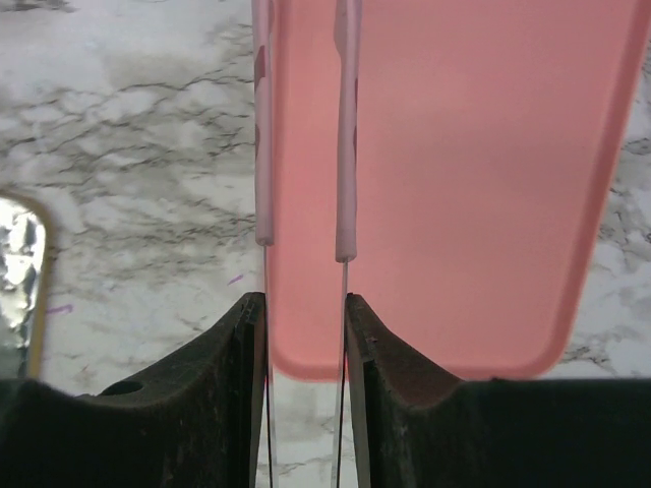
Right now, the pink tray located at (497,80) is 204 mm from the gripper tips.
